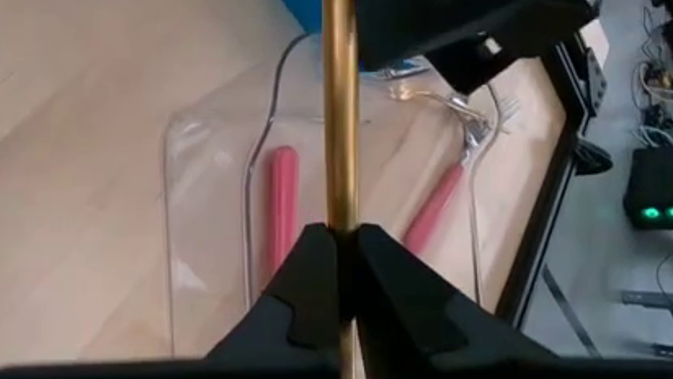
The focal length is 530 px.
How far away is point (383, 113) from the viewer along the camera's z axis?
40.6 cm

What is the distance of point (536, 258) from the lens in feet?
1.752

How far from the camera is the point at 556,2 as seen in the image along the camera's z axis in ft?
0.453

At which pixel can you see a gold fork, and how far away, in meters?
(337, 56), 0.101 meters

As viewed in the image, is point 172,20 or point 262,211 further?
point 262,211

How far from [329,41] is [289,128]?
0.783ft

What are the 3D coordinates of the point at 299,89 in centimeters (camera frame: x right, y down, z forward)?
(-2.5, -6.6, 34.6)

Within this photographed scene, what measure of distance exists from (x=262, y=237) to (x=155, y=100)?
101mm

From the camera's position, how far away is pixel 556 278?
266.2 centimetres

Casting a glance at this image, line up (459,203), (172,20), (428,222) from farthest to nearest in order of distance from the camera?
(459,203) > (428,222) > (172,20)

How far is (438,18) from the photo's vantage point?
11.0 cm

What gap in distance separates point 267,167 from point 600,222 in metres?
3.190

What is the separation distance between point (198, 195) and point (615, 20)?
391.1 centimetres

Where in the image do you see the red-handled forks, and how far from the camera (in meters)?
(285,209), 0.319 meters

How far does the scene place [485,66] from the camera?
0.208 metres

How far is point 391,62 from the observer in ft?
0.362

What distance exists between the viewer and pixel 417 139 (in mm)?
435

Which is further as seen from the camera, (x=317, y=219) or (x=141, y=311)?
(x=317, y=219)

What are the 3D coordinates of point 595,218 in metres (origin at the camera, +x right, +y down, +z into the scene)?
(1.416, 0.154, 3.074)
